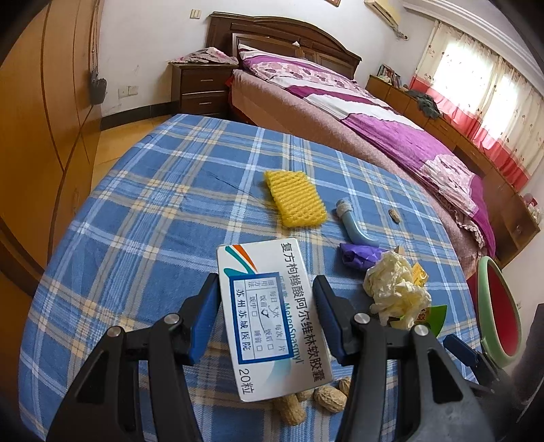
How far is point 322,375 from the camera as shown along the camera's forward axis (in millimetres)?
81

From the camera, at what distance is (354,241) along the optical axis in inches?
8.63

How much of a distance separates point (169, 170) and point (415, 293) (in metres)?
0.291

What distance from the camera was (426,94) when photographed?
6.702ft

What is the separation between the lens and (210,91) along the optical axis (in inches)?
51.42

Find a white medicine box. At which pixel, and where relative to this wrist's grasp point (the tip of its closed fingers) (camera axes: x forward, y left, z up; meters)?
(272, 316), offset (-0.032, -0.002, -0.011)

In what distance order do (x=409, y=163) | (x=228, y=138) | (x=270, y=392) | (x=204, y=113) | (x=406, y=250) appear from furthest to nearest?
(x=204, y=113) → (x=409, y=163) → (x=228, y=138) → (x=406, y=250) → (x=270, y=392)

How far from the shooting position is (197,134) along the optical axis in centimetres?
29.9

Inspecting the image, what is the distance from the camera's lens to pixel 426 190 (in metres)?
0.633

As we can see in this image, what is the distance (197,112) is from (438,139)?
2.967 m

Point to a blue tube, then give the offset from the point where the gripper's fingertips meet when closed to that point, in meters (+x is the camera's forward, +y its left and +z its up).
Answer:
(354,228), offset (0.091, -0.095, 0.031)

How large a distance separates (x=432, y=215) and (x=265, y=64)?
1.601 metres

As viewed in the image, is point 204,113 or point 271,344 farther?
point 204,113

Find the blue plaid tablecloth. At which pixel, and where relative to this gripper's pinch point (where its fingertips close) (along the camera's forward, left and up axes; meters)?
(153,221), offset (0.049, 0.112, 0.038)

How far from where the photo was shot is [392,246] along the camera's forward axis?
0.238m

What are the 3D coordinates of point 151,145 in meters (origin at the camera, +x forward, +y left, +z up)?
(0.251, 0.171, 0.115)

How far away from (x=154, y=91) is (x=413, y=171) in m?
1.893

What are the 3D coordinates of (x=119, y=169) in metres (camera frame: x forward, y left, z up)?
(0.206, 0.189, 0.070)

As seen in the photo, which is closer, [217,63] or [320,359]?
[320,359]

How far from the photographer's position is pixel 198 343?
70mm
